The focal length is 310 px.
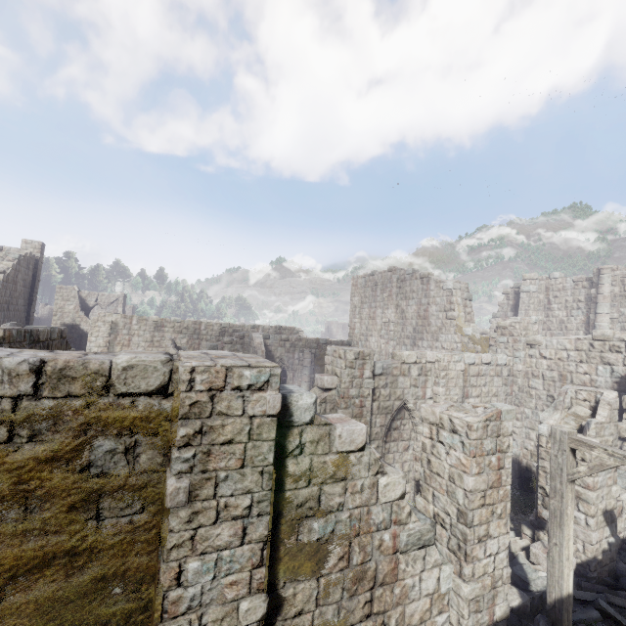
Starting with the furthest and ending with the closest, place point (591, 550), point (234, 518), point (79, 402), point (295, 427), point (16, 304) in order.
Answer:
1. point (16, 304)
2. point (591, 550)
3. point (295, 427)
4. point (234, 518)
5. point (79, 402)

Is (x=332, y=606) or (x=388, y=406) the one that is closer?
(x=332, y=606)

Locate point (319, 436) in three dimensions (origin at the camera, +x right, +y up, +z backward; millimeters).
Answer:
(101, -1964, -4969)

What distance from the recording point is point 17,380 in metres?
3.40

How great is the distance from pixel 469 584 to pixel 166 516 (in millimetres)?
5932

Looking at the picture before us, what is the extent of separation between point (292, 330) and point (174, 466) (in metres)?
26.0

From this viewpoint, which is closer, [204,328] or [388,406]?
[388,406]

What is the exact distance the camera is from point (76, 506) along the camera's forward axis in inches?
140

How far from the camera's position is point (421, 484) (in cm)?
711

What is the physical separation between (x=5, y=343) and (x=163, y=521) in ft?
20.9

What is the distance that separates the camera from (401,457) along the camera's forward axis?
12.4 m

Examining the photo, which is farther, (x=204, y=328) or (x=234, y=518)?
(x=204, y=328)

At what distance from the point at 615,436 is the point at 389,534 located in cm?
756

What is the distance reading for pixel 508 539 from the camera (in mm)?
6508

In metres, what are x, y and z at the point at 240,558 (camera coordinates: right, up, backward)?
(-0.95, -3.19, -4.06)

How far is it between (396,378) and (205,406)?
31.0 feet

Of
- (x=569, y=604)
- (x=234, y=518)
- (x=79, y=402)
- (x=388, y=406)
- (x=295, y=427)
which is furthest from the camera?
(x=388, y=406)

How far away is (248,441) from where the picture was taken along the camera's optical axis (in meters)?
4.14

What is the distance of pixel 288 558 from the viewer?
183 inches

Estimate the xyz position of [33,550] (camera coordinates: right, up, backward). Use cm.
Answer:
(-303, -257, -340)

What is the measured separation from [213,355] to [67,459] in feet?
6.62

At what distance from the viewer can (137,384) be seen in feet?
12.7

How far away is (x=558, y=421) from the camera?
9.23 m
